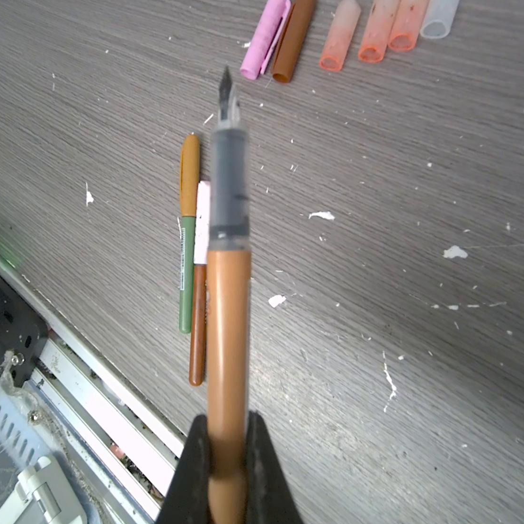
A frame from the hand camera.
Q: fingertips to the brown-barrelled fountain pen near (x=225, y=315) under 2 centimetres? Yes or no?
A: no
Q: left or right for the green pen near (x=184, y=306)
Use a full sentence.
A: Horizontally, the green pen near (x=184, y=306) is offset from the gripper to the left.
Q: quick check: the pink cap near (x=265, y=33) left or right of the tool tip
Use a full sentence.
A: The pink cap near (x=265, y=33) lies to the gripper's right.
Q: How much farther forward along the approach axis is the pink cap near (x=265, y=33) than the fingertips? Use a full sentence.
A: In the pointing direction, the distance still to close between the jaws and the pink cap near (x=265, y=33) is 20 centimetres.
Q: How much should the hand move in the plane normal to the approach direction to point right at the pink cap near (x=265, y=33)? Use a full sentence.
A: The in-plane displacement from the gripper axis to the pink cap near (x=265, y=33) amounts to 3 centimetres right and 11 centimetres up.
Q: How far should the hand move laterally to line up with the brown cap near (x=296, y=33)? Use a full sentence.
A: Measured sideways from the fingers, the position of the brown cap near (x=296, y=33) is 5 centimetres right.
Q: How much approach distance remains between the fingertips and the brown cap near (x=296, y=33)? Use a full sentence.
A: Looking down the gripper's axis, the fingertips are behind the brown cap near (x=296, y=33) by 19 centimetres.
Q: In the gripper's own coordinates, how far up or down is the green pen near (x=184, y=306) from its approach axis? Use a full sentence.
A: The TCP, moving up or down in the gripper frame to center on the green pen near (x=184, y=306), needs to go 5 centimetres down.
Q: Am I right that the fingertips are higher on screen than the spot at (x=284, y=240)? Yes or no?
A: No.
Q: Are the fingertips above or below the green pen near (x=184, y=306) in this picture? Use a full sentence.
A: In the picture, the fingertips are below the green pen near (x=184, y=306).
